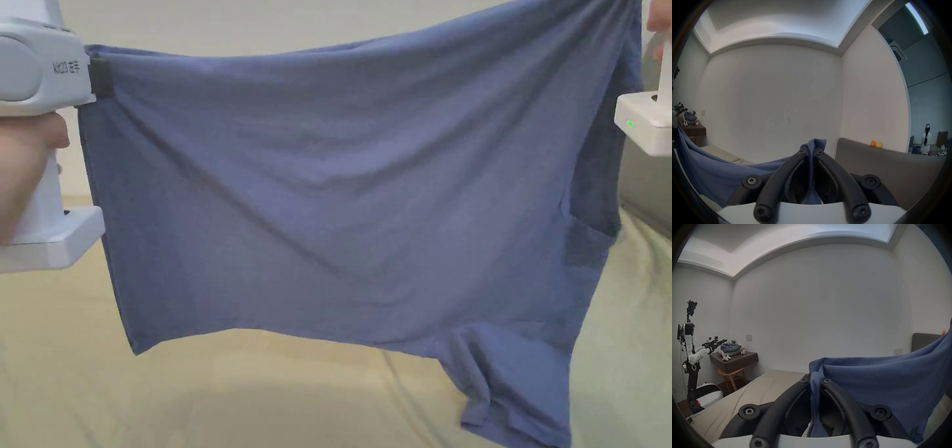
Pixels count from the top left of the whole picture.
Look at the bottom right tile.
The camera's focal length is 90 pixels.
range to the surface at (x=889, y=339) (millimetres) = 789
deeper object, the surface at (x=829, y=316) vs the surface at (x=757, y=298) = surface at (x=757, y=298)
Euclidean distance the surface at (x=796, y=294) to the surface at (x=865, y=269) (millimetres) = 938
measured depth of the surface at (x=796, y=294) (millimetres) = 1012
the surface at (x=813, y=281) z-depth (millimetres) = 949
